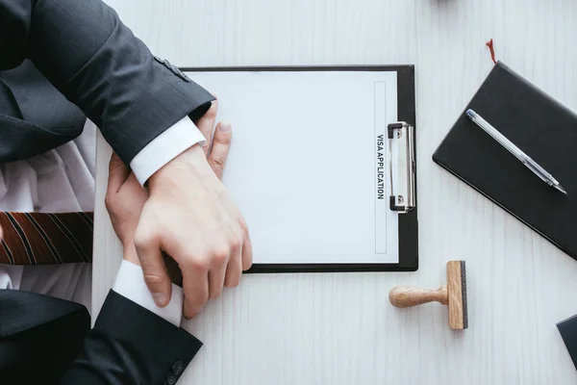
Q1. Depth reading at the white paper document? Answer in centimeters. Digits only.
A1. 93.3

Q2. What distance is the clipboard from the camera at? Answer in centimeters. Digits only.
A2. 91.4

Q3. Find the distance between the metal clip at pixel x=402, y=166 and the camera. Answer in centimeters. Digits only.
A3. 91.5

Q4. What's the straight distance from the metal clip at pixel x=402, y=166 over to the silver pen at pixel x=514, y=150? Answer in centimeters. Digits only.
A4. 12.8

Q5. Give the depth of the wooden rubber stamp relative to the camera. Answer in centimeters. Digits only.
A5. 90.5

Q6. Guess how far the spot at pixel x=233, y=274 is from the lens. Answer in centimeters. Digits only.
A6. 89.8

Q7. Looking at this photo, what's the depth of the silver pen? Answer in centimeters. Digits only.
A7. 93.0

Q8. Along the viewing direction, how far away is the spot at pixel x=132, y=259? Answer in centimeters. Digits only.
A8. 89.8

